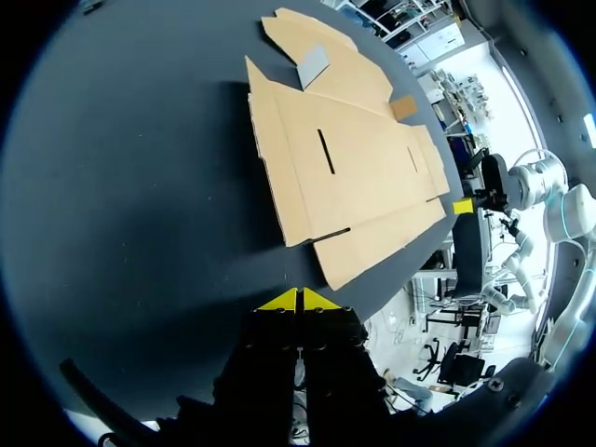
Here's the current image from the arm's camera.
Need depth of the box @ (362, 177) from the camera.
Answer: Roughly 0.181 m from the viewpoint.
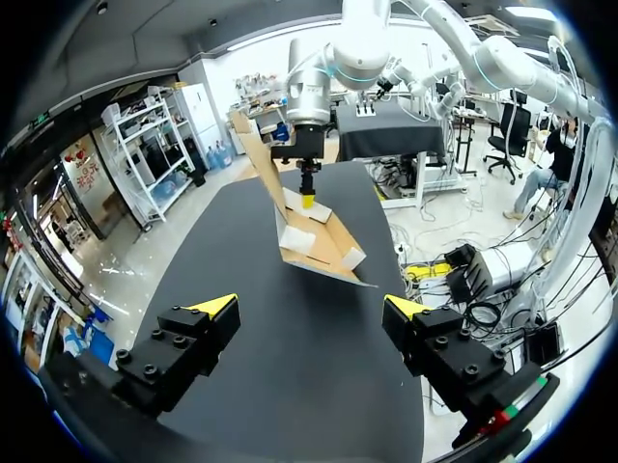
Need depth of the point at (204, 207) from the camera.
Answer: Roughly 2.546 m from the viewpoint.
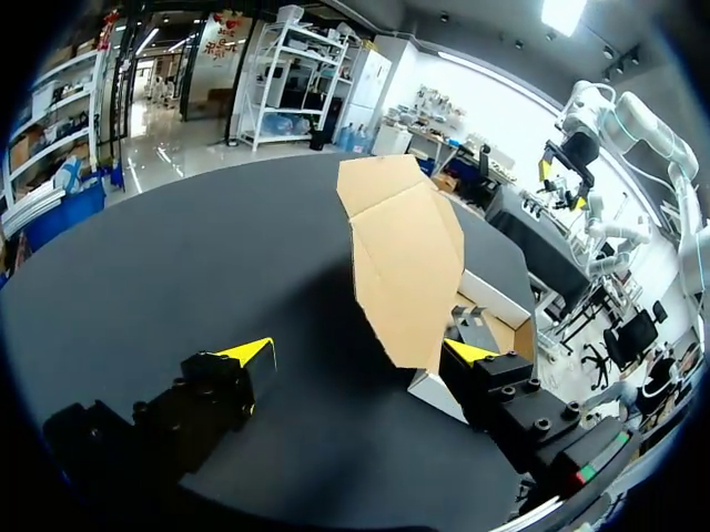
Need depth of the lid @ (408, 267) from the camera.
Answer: Roughly 0.191 m from the viewpoint.
